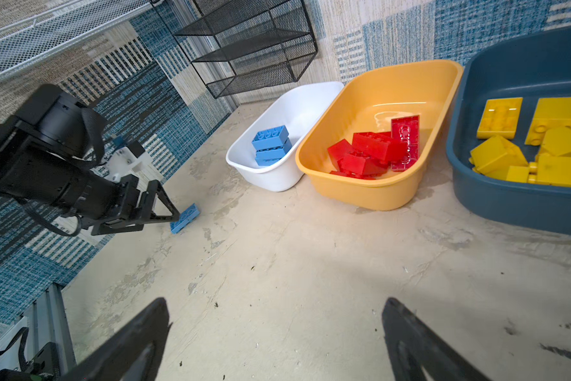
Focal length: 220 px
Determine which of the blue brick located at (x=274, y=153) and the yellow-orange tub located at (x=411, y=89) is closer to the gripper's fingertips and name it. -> blue brick
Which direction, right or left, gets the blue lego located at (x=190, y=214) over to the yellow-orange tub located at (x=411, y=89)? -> right
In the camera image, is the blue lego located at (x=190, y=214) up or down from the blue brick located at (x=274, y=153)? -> down
